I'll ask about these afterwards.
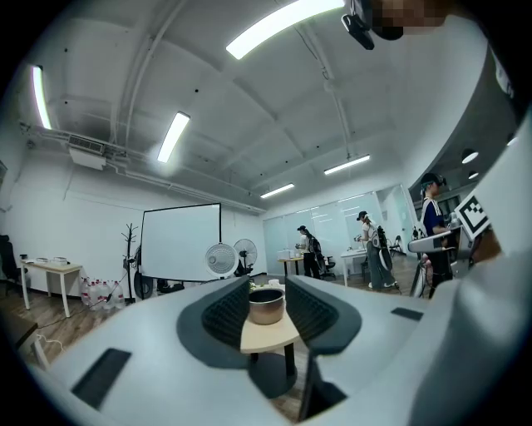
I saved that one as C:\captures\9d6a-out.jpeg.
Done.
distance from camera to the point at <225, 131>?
Depth: 254 cm.
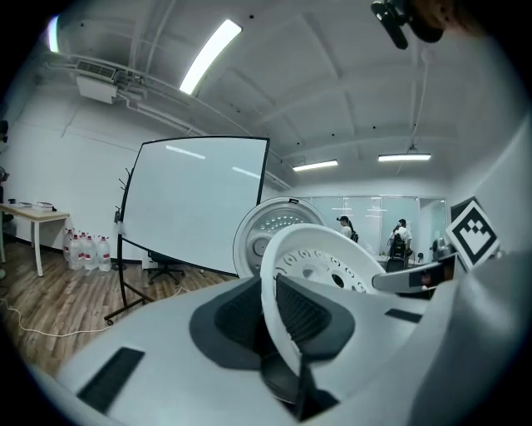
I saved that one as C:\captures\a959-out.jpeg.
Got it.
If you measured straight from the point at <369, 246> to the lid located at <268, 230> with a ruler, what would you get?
Around 385 cm, point to point.
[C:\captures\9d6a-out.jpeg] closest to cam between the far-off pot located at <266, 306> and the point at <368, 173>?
The far-off pot located at <266, 306> is nearer the lens.
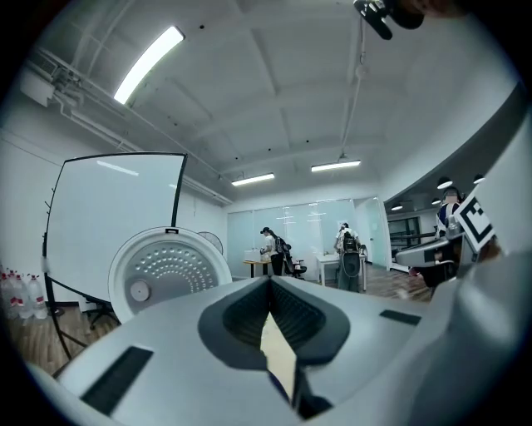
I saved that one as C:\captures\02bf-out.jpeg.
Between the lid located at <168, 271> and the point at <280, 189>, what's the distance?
approx 423 cm
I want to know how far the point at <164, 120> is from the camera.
193 cm, roughly.
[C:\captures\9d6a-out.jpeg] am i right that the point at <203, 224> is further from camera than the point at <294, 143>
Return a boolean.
False
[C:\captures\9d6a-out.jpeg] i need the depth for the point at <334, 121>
Roughly 238 cm from the viewpoint.
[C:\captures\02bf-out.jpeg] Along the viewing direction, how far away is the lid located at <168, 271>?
21 cm.
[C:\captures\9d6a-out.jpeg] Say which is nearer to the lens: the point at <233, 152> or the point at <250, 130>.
The point at <250, 130> is nearer the lens.
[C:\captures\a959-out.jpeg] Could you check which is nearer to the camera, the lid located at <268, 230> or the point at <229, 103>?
The lid located at <268, 230> is nearer the lens.
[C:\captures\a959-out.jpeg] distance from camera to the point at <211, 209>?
Close to 71 cm.
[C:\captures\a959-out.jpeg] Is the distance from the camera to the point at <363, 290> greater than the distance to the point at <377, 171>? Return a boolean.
False
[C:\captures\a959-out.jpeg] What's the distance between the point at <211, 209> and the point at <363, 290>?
Straight line: 75 cm.
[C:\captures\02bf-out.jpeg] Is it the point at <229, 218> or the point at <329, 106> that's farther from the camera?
The more distant is the point at <229, 218>.
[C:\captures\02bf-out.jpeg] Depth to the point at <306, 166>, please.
397 cm or so.
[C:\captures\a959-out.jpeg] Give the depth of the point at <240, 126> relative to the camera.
Approximately 218 cm.
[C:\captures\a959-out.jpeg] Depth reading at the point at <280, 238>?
Maybe 14 cm.
